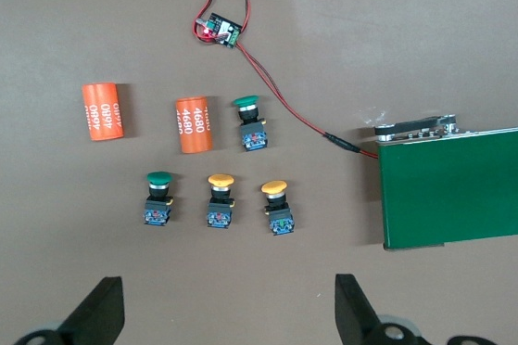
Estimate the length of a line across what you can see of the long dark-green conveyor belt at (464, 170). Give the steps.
Actual size ≈ 14.9 cm
Edge pixels: (462, 133), (469, 239)
Size in the image = √((469 - 462)² + (239 - 133)²) = 106 px
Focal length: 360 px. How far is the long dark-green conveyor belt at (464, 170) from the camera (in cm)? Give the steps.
Distance = focal length · actual size / size in the image = 360 · 14.9 / 106 = 50.6 cm
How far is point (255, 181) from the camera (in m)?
0.567
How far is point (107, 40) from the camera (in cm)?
53.5
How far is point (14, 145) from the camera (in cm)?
56.2
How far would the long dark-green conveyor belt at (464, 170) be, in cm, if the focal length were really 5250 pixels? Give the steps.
Distance = focal length · actual size / size in the image = 5250 · 14.9 / 106 = 738.0 cm
